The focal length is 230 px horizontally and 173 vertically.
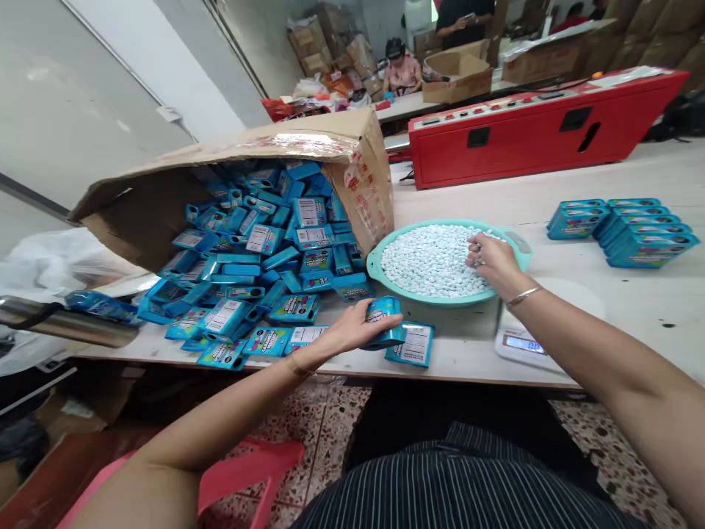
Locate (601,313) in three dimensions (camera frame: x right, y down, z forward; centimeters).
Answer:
(45.7, 11.9, 38.8)

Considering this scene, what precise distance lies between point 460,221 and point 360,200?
0.283 meters

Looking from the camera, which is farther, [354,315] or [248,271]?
[248,271]

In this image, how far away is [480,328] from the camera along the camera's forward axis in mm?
446

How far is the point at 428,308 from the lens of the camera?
491mm

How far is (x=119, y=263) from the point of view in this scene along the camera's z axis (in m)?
0.884

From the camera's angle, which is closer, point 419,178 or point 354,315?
point 354,315

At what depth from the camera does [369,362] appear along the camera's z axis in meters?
0.465

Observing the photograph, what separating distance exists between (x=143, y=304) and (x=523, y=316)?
96.7cm

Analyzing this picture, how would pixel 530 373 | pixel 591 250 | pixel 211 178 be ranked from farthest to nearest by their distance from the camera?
pixel 211 178
pixel 591 250
pixel 530 373

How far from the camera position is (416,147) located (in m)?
0.748

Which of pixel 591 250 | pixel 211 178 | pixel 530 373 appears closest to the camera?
pixel 530 373

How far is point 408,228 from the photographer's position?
1.939 ft

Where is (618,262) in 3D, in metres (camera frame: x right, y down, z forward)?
(0.571, -0.004, 0.452)

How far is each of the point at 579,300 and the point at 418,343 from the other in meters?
0.333

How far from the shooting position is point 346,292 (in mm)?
542

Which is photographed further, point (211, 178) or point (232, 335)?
point (211, 178)

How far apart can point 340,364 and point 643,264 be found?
69.3 cm

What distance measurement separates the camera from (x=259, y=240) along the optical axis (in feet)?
2.072

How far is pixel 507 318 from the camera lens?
1.391 feet

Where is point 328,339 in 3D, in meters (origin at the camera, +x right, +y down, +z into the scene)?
(-0.032, 0.138, 0.323)

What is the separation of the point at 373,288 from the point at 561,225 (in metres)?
0.494

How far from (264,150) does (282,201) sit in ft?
1.079
